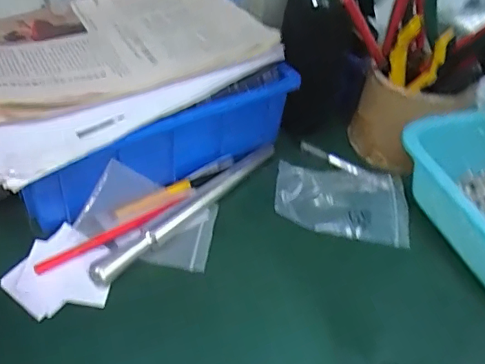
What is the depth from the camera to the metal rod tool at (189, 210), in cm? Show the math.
Opposite edges: (92, 279), (274, 150)
Real span across the view ≈ 20.5 cm
Span in pixels = √((274 − 92)² + (279 − 150)²) = 223 px
Focal length ≈ 490 px
Distance = focal length × real span ÷ span in pixels = 490 × 20.5 ÷ 223 = 45.0 cm
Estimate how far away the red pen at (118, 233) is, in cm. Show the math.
Opposite edges: (34, 272), (190, 193)
Real span across the view ≈ 15.5 cm
Span in pixels = √((190 − 34)² + (272 − 193)²) = 175 px
Distance = focal length × real span ÷ span in pixels = 490 × 15.5 ÷ 175 = 43.4 cm
